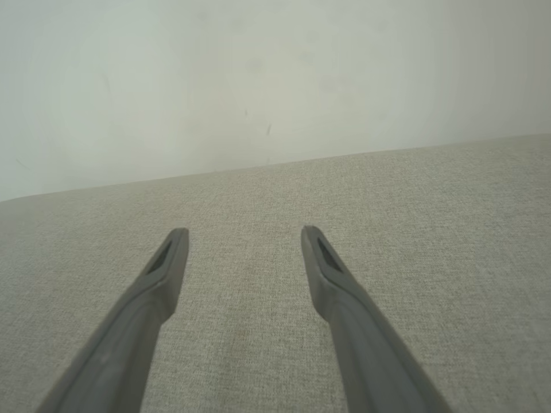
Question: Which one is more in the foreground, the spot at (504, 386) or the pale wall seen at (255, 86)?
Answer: Going with the spot at (504, 386).

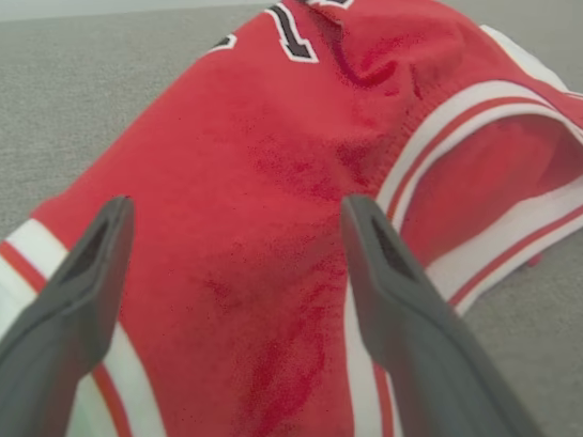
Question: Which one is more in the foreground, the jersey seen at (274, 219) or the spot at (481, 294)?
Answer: Going with the jersey seen at (274, 219).

